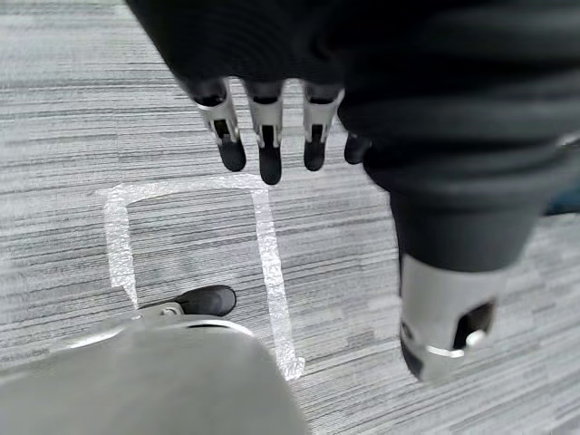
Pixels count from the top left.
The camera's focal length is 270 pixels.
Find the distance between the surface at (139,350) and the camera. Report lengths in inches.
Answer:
7.0 inches
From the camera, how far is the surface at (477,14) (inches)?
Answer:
1.4 inches
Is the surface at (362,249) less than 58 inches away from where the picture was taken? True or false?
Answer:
True
